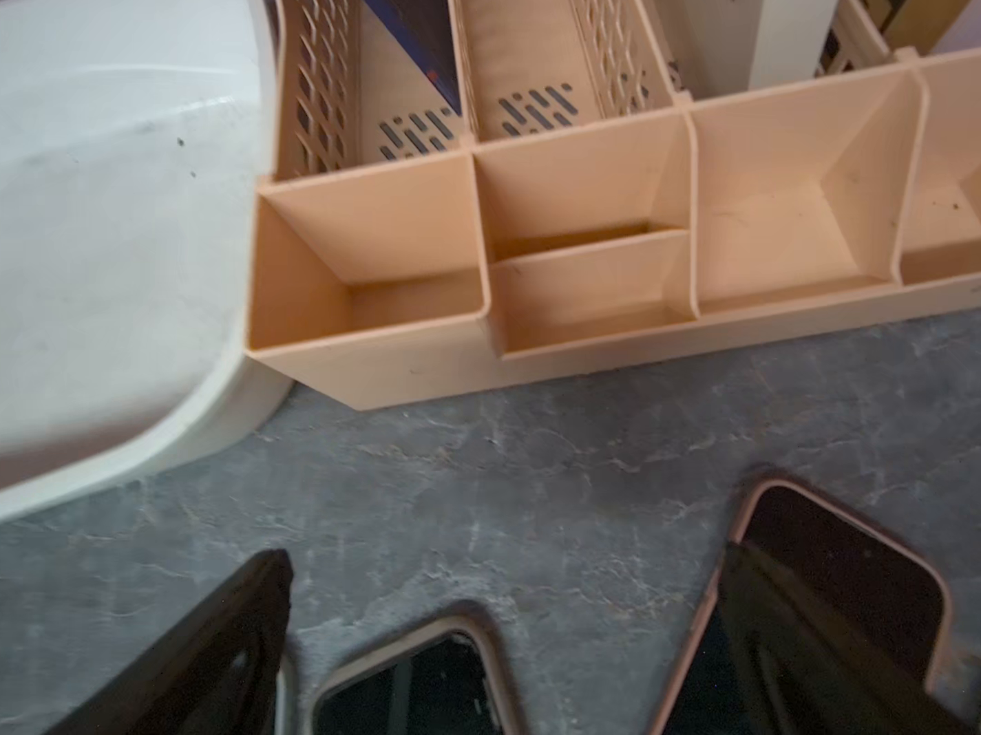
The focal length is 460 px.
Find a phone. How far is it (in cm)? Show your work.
Position in the image: (427, 685)
Endpoints: (331, 675), (505, 675)
Apparent size = 505 - 331 = 174 px
Real size ≈ 7.4 cm
Depth = focal length × real size / apparent size = 460 × 7.4 / 174 = 19.6 cm
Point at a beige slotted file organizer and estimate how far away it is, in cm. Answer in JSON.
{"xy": [661, 237], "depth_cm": 18.5}
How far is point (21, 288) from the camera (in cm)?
30.6
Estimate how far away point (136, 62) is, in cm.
30.1
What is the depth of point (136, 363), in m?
0.27
